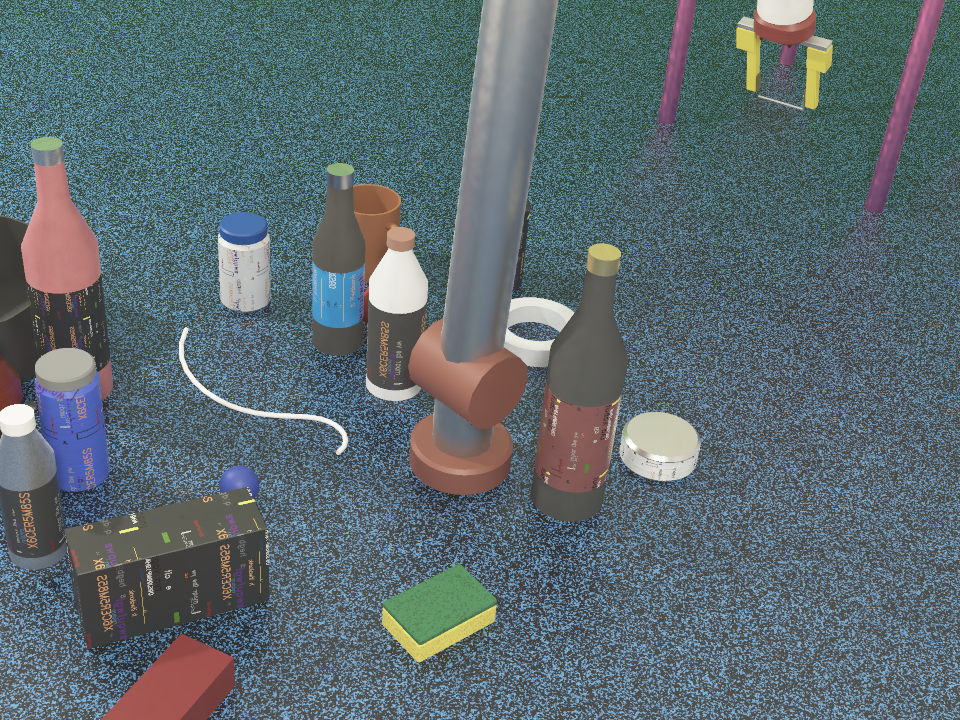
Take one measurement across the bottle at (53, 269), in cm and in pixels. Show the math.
Actual size ≈ 7.4 cm
Endpoints: (25, 273), (99, 265)
Apparent size = √((99 − 25)² + (273 − 265)²) = 74 px
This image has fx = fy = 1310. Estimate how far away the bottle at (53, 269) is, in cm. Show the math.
Depth = focal length × actual size ÷ apparent size = 1310 × 7.4 ÷ 74 = 131.0 cm
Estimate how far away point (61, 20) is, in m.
2.287
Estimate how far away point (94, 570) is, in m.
1.116
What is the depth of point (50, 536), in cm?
122.4
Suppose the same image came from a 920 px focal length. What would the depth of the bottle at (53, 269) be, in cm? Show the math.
Depth = focal length × actual size ÷ apparent size = 920 × 7.4 ÷ 74 = 92.0 cm
